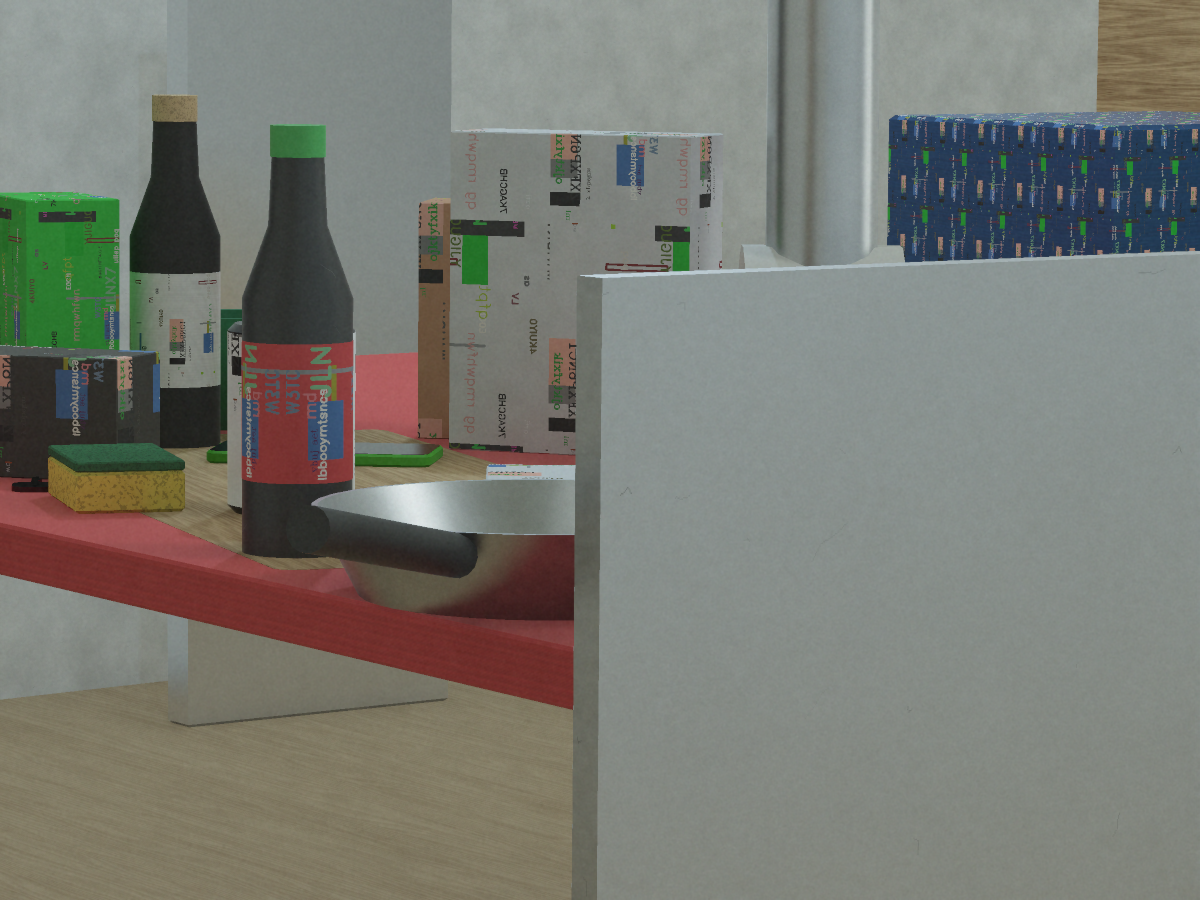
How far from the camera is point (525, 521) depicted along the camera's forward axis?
238.8cm

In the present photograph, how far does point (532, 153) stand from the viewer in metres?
2.929

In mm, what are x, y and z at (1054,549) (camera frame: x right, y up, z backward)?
(225, -49, -2230)

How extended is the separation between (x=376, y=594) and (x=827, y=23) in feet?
2.373

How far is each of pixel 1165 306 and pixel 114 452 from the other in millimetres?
696

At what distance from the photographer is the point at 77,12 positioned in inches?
243.46

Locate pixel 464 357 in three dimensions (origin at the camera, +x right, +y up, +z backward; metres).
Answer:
(-0.089, 0.061, -2.960)

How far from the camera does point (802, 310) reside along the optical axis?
212.2 centimetres

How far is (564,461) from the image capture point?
290.5 centimetres

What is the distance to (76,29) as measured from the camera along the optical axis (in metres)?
6.185

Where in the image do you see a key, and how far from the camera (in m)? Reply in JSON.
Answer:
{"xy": [30, 486], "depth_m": 2.710}

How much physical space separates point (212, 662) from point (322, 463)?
11.847 ft

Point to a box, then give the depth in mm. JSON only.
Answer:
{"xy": [537, 250], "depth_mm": 2934}

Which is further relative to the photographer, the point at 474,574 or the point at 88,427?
the point at 88,427

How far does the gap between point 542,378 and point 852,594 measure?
2.655 ft

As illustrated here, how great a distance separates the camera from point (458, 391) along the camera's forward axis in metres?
2.964

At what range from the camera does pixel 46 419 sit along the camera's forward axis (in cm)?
277.0

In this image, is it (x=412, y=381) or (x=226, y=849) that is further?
(x=226, y=849)

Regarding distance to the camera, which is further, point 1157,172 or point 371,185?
point 371,185
